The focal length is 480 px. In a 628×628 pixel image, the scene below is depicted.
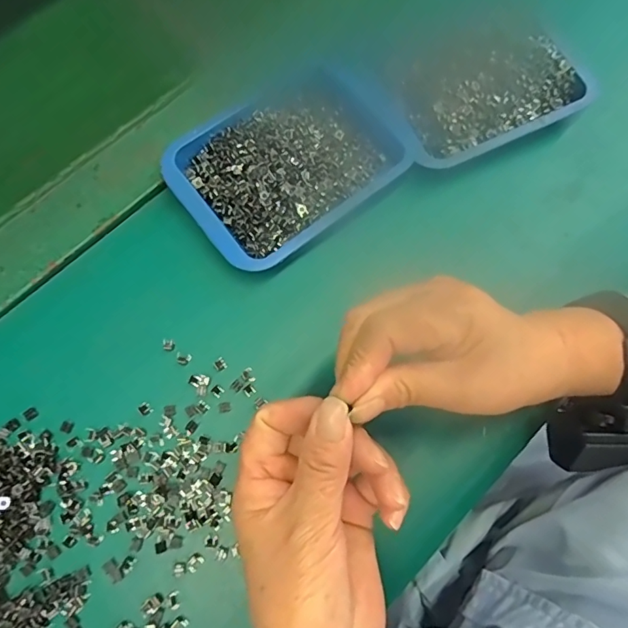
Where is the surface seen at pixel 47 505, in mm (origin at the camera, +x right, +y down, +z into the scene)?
(-161, 116, 290)

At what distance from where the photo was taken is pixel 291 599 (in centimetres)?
19.1

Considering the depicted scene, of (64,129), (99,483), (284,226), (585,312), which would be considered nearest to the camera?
(585,312)

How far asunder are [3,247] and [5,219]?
26 millimetres

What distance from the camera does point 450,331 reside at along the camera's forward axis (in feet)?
0.684

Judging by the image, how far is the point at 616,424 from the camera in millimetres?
255

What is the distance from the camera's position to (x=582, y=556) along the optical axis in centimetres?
24.2

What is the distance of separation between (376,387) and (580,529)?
0.143 m

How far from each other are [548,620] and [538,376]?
0.115m

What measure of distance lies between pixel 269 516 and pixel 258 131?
0.872 ft

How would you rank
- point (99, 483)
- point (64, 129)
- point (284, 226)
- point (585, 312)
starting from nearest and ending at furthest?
point (585, 312)
point (99, 483)
point (284, 226)
point (64, 129)

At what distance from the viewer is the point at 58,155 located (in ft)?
1.331

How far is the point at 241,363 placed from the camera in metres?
0.317

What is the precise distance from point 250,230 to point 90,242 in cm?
11.3

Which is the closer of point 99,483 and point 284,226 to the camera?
point 99,483

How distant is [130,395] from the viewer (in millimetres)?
310

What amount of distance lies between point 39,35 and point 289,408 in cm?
36.9

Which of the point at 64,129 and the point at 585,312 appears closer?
the point at 585,312

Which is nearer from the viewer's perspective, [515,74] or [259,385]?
[259,385]

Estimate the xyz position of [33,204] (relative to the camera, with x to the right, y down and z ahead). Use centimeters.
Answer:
(-20.4, -8.0, 34.9)

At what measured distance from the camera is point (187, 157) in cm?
34.7

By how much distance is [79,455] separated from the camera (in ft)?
0.979

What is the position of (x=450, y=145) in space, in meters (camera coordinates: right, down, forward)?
(0.098, -0.121, 0.345)
